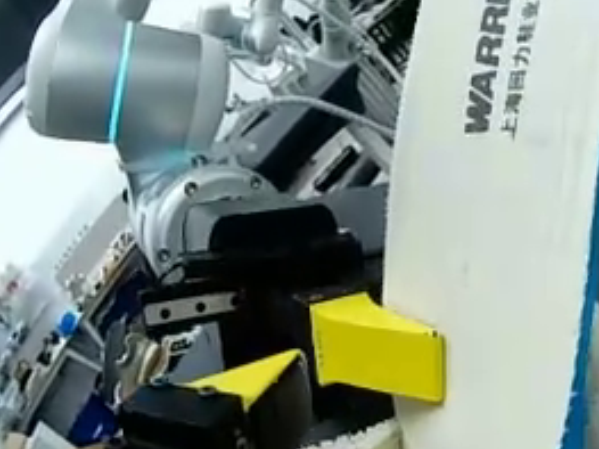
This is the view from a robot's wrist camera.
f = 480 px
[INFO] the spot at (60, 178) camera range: 4.23 m
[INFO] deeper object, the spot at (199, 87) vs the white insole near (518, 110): the spot at (199, 87)
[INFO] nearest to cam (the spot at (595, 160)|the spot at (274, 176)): the spot at (595, 160)
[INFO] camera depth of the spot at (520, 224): 0.09 m
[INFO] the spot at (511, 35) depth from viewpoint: 0.09 m
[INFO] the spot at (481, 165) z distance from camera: 0.10 m
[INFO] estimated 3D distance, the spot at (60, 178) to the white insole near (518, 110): 4.80 m
